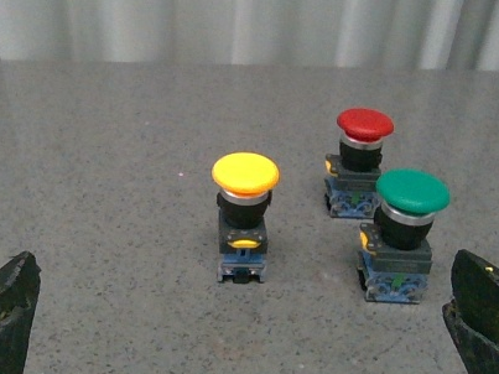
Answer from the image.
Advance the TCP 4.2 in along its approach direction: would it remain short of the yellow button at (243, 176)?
Yes.
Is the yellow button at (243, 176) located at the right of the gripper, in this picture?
Yes.
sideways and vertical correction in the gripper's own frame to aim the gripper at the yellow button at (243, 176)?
Right by 0.8 in, down by 3.3 in.
